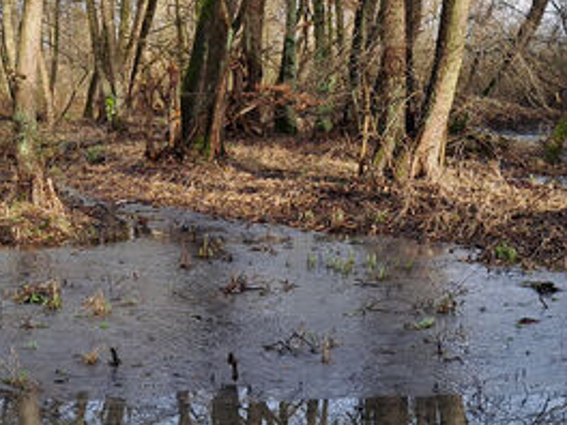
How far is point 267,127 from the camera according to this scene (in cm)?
2073

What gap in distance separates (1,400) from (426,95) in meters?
7.81

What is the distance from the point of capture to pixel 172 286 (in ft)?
25.3

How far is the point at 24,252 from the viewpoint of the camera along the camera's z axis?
887 cm

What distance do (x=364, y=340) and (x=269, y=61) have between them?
70.3 feet

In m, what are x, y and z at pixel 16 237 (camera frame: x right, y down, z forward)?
(-2.21, 0.22, 9.14)

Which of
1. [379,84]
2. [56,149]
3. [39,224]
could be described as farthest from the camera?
[56,149]

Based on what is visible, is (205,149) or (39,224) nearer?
(39,224)

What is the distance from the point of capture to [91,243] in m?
9.34

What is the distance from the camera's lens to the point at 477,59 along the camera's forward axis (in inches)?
604

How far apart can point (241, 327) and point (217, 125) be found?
8386mm

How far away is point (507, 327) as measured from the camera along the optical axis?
7.03m

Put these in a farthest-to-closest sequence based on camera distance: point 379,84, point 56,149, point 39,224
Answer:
1. point 56,149
2. point 379,84
3. point 39,224

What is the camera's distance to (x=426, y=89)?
1245cm

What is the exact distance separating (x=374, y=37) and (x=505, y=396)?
8717 millimetres

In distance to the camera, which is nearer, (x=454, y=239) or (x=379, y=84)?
(x=454, y=239)

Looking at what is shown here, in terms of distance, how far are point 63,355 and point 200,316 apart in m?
1.20

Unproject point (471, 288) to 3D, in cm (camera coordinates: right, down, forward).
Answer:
(120, 50, 808)

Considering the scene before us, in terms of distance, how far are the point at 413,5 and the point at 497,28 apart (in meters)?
3.92

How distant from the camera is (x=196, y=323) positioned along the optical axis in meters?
6.72

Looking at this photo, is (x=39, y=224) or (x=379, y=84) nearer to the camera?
(x=39, y=224)

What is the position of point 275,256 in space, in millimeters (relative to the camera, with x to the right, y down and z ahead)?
(-95, 343, 9152)

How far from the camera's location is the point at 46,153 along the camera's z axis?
16.3 m
